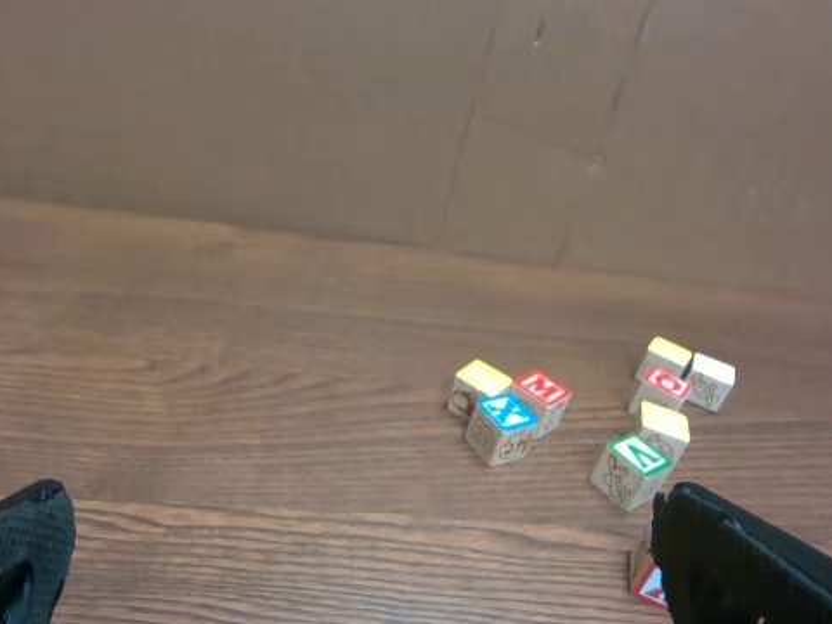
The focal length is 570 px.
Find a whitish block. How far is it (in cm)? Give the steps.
Pixel: (713, 373)
Opposite edges: (700, 404), (717, 361)
Span in the image = √((717 - 700)² + (404 - 361)²) = 46 px
True span ≈ 3.7 cm
Distance from the camera = focal length × true span / span in the image = 570 × 3.7 / 46 = 45.8 cm
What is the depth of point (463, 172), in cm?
60.0
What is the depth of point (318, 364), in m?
0.415
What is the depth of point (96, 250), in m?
0.511
